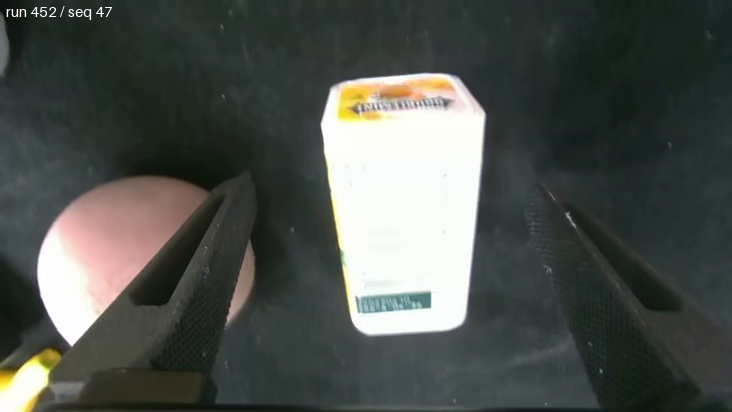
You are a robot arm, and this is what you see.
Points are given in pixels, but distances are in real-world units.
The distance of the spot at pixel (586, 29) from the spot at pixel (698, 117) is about 5 centimetres.
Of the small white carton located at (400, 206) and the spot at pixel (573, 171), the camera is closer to the small white carton located at (400, 206).
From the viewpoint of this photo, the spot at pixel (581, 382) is 20 centimetres away.
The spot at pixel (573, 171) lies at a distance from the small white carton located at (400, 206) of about 8 centimetres.
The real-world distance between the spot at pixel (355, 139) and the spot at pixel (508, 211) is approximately 8 centimetres.
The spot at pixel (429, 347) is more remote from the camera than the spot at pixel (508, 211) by 4 centimetres.
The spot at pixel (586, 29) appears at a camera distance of 11 centimetres.
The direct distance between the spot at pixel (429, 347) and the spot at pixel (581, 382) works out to 9 centimetres.
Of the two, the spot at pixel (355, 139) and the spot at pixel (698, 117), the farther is the spot at pixel (698, 117).
